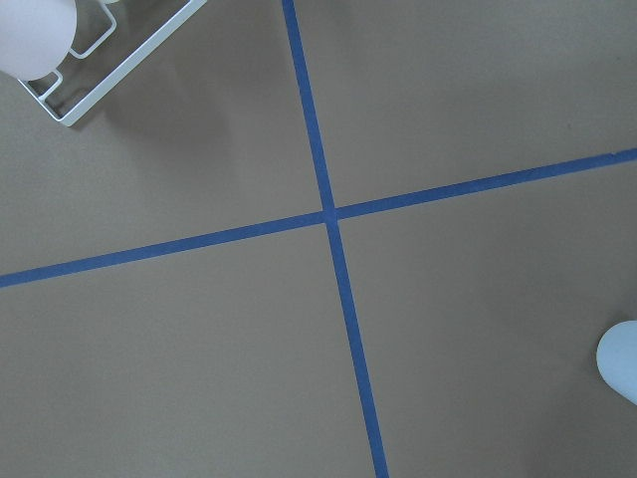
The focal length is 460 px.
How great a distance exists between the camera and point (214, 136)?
0.391m

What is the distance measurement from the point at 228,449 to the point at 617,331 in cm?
31.5

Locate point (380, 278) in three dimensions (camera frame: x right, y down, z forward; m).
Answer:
(0.050, 0.030, 0.376)

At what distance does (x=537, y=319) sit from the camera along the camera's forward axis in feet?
1.205

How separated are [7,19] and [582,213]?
0.425 meters

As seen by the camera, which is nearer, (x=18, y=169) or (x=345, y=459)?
(x=345, y=459)

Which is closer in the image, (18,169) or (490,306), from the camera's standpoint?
(490,306)

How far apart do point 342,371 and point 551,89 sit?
28.7cm

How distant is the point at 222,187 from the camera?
38.8cm

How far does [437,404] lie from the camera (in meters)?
0.367

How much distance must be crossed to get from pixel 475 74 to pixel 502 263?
0.158 metres

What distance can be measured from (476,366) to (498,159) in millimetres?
168

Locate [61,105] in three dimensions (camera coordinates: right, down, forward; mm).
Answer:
(-222, -118, 398)

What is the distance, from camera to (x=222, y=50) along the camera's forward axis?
0.396 meters

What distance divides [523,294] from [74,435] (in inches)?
15.07

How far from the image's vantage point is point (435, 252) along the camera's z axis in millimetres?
375

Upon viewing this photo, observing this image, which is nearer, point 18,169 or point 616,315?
point 616,315

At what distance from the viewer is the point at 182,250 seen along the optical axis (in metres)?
0.386

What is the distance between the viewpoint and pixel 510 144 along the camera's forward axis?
1.239ft

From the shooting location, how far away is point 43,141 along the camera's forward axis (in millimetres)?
398

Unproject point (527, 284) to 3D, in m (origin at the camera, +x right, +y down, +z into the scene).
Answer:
(0.166, 0.034, 0.369)
